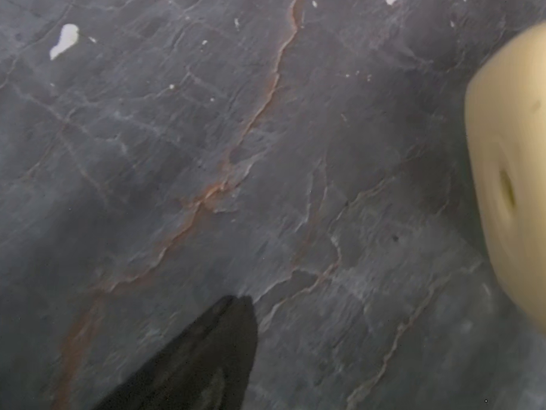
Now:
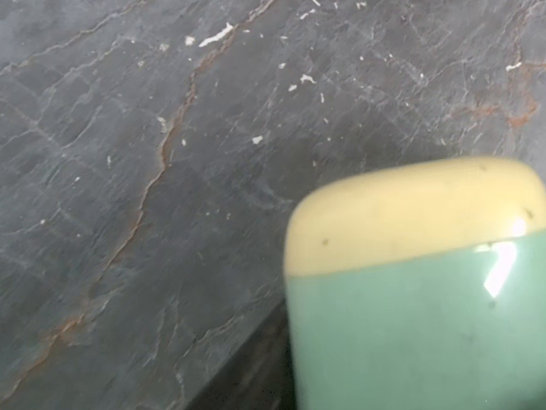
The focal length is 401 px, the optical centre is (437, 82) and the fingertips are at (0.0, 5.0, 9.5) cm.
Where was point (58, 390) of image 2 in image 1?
[207, 257]
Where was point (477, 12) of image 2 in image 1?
out of view
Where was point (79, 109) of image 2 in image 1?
out of view
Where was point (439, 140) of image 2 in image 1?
out of view
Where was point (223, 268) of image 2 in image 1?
[369, 130]
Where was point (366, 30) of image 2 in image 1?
out of view
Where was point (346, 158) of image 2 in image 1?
[485, 18]
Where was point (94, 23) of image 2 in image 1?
out of view
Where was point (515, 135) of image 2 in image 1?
out of view
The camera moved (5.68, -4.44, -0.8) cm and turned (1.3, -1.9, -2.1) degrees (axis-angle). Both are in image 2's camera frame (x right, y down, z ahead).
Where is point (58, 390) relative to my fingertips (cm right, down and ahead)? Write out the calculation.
In image 1: (207, 257)
Lens distortion: small
With the camera's turn undone = (207, 257) rotated by (-1.3, 1.9, 2.1) degrees = (216, 256)
Disparity in x = 216 - 58 = 158 px
Pixels from centre = 216 - 437 = -221 px
Depth = (focal length * move right - pixels from centre * move ahead) / disparity = (401 * 5.68 - (-221) * (-0.8)) / 158 = (2277.68 - 176.8) / 158 = 2100.88 / 158 = 13.3 cm
Right of the camera ~ -12.7 cm
Down from the camera ~ 9.6 cm
Offset = (right, down, depth) - fingertips = (-12.7, 9.6, 13.3) - (0.0, 5.0, 9.5) = (-12.7, 4.6, 3.8) cm
Between the fingers? no
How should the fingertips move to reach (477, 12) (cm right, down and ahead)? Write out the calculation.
In image 1: out of view, so can't triangulate
Estimated depth ~ 16.6 cm
Right of the camera ~ 1.6 cm
Down from the camera ~ -2.7 cm
Offset = (right, down, depth) - fingertips = (1.6, -2.7, 16.6) - (0.0, 5.0, 9.5) = (1.6, -7.7, 7.1) cm
Between the fingers? no
